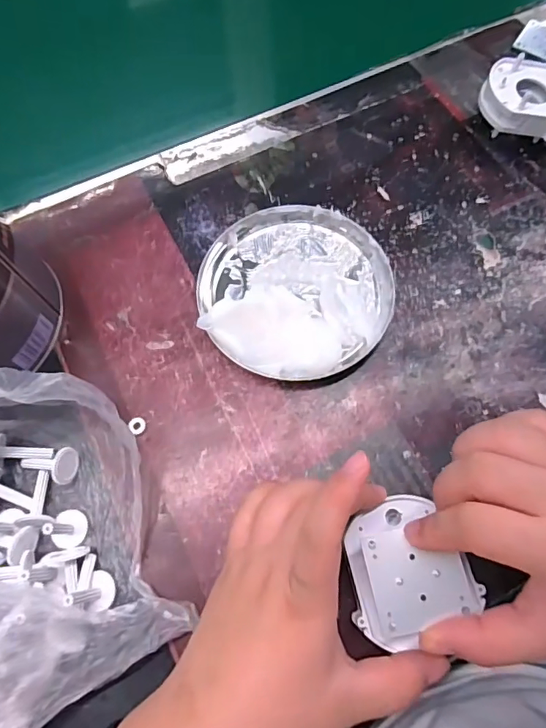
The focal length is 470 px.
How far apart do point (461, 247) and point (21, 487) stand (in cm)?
32.7

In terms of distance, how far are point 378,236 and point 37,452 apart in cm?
26.7

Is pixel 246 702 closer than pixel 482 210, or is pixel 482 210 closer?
pixel 246 702

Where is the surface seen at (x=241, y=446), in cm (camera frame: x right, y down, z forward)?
(-1.9, 4.9, 29.1)

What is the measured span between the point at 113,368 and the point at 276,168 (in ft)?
0.644

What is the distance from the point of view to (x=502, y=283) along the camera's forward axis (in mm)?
321

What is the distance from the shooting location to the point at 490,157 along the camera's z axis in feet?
1.191

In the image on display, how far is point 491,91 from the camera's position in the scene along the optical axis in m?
0.340

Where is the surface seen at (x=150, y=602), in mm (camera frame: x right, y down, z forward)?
(-62, 120, 248)

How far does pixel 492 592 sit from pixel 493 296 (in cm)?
18.3

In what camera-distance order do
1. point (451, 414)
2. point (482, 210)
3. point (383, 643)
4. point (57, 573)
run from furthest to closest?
1. point (482, 210)
2. point (451, 414)
3. point (57, 573)
4. point (383, 643)

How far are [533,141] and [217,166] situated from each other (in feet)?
0.828

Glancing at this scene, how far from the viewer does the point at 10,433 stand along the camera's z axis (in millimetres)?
295

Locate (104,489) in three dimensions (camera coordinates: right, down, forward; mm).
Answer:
(-99, 73, 284)

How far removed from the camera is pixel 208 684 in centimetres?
20.5

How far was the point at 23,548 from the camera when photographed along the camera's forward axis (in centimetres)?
26.2

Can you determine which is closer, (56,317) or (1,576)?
(1,576)

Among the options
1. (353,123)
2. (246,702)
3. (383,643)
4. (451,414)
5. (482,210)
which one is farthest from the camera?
(353,123)

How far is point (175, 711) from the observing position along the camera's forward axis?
205 millimetres

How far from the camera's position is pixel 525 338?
30.8 cm

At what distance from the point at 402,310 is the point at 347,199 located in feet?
0.324

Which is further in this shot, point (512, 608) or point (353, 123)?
point (353, 123)

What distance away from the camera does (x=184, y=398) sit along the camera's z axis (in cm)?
30.3
